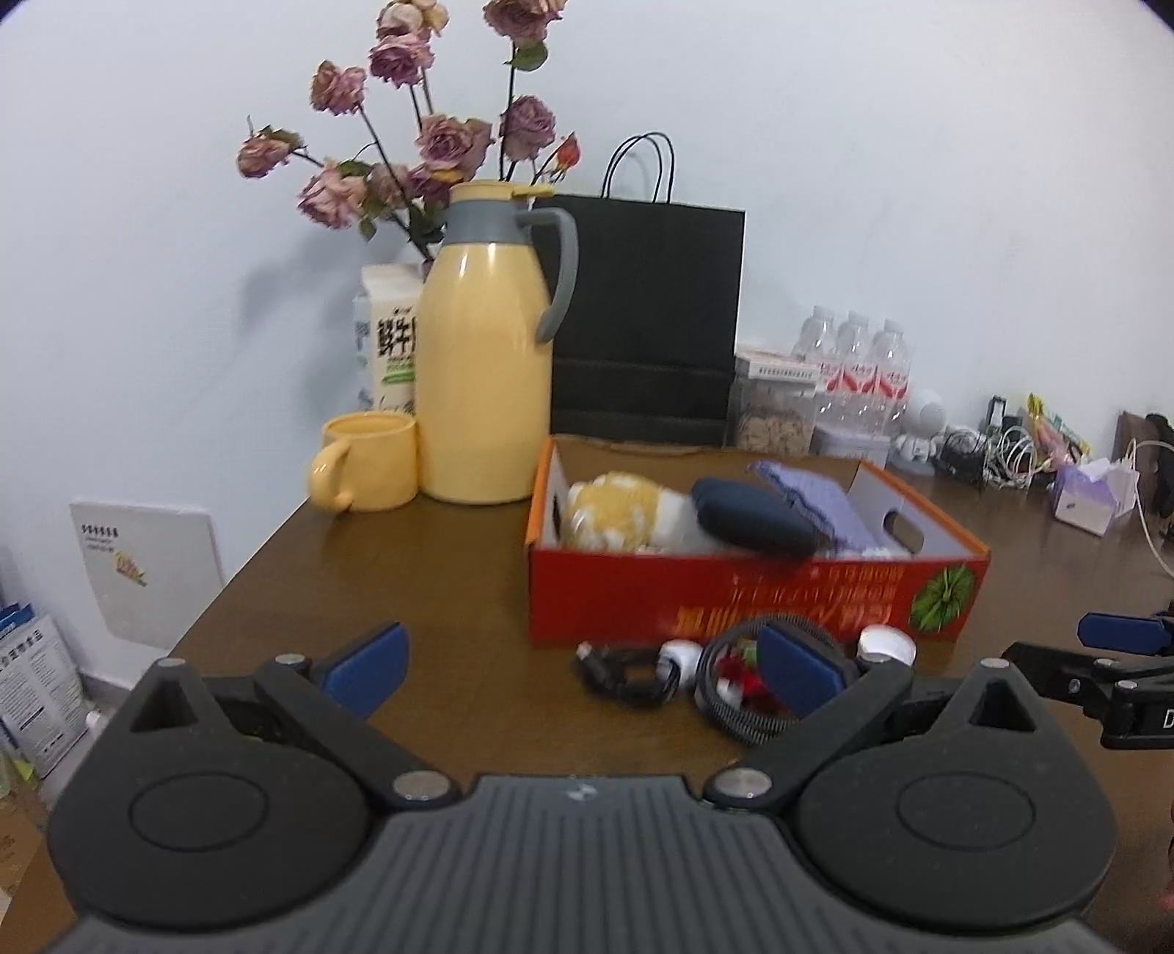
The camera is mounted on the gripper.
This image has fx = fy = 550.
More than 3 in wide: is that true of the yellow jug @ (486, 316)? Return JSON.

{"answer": true}

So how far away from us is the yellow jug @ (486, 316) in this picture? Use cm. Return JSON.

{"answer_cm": 47.5}

